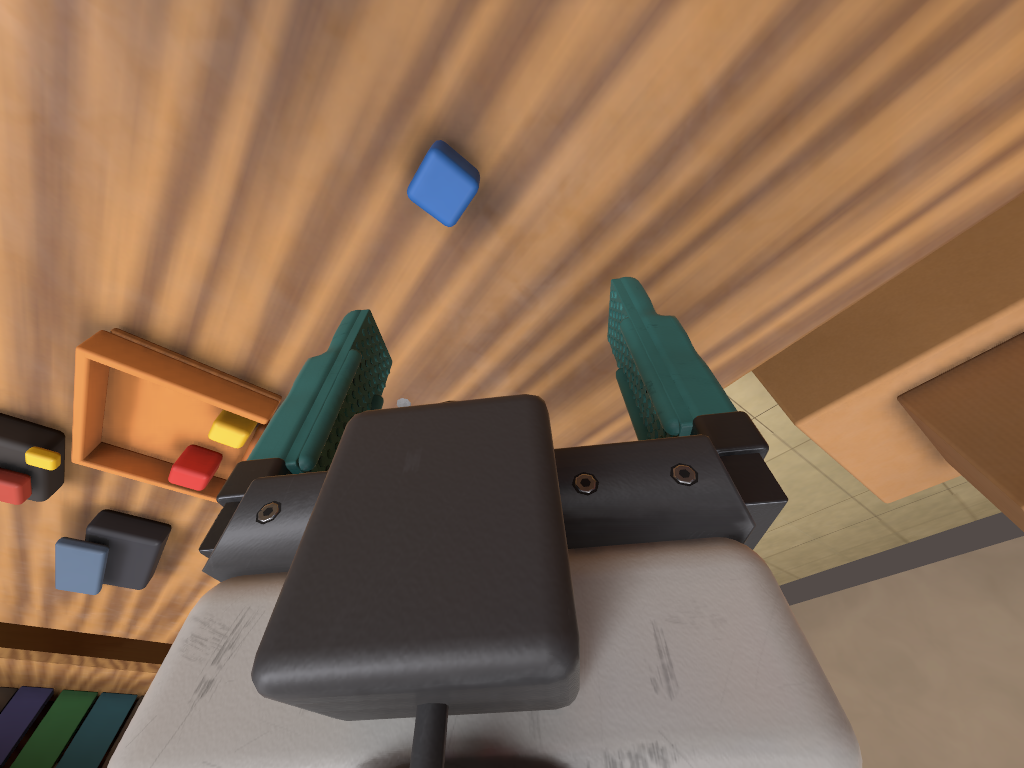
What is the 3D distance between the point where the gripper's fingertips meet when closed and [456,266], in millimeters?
184

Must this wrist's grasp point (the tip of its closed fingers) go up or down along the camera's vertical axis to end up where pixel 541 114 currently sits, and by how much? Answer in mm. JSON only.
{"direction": "up", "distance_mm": 155}

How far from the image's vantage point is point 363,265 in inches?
12.46

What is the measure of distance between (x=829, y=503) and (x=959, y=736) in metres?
1.825

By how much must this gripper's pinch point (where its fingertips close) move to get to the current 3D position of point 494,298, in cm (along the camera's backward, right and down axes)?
(-18.5, -0.8, -5.3)

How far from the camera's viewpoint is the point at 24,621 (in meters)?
0.845

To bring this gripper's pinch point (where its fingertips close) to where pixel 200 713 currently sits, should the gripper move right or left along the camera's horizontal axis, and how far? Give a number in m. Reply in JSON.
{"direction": "left", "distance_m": 0.034}

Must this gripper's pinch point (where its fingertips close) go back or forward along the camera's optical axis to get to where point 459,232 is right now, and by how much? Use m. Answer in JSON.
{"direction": "forward", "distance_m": 0.145}

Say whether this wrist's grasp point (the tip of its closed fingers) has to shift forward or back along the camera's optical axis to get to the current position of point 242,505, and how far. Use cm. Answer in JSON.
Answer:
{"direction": "back", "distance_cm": 8.2}

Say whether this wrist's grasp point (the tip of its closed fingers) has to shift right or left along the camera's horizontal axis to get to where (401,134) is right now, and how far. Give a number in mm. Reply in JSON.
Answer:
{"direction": "left", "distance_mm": 68}

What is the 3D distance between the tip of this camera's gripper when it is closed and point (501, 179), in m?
0.174

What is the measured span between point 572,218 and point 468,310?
12.0 cm

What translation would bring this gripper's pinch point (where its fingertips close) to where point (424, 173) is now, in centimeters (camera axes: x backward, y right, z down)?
(-8.3, -4.8, -10.9)

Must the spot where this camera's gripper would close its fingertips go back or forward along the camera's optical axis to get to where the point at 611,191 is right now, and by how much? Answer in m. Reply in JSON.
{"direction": "forward", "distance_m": 0.128}

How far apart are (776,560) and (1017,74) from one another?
3.180 meters

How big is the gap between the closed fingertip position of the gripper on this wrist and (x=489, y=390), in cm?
26.3

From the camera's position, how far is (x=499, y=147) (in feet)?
0.862

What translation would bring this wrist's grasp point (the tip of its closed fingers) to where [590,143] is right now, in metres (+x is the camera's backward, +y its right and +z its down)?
(-0.107, 0.063, -0.144)

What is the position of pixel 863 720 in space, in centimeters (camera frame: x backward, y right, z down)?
(-266.4, 250.4, 239.7)

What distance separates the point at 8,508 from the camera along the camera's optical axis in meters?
0.543
